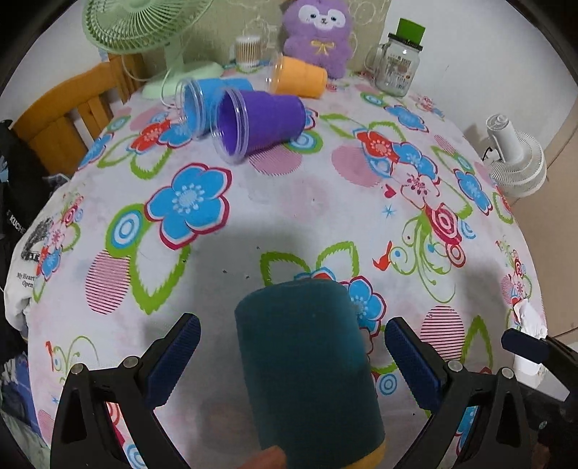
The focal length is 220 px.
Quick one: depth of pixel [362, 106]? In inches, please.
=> 11.5 inches
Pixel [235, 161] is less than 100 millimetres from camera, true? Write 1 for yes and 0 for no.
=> 0
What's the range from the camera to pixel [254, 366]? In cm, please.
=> 9.5 centimetres
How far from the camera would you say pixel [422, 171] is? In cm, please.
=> 23.2 centimetres
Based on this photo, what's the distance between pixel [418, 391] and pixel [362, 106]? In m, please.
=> 0.378 metres
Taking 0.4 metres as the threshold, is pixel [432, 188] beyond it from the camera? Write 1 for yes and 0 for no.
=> 0
